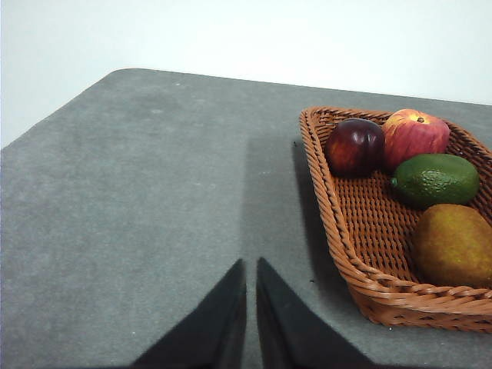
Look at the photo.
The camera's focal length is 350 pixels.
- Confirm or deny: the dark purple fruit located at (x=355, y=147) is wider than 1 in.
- Yes
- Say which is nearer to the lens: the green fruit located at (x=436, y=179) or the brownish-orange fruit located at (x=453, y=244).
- The brownish-orange fruit
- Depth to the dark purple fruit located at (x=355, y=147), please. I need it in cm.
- 36.2 cm
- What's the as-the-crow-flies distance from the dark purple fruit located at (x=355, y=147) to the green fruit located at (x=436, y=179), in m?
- 0.081 m
